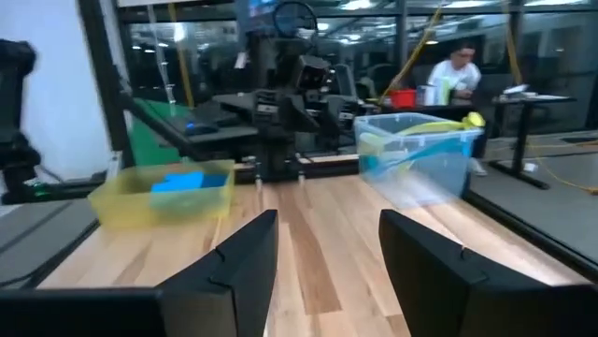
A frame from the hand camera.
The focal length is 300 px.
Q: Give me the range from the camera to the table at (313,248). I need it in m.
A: approx. 0.48 meters
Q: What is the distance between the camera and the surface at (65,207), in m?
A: approx. 0.66 meters
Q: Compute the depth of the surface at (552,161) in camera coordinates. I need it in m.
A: approx. 3.31 meters
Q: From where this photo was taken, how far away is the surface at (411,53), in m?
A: approx. 3.28 meters
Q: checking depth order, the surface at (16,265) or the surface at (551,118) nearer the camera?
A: the surface at (16,265)
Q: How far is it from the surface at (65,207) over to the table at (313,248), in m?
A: approx. 0.57 meters
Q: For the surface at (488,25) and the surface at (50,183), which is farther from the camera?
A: the surface at (488,25)
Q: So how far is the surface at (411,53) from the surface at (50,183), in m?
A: approx. 3.35 meters
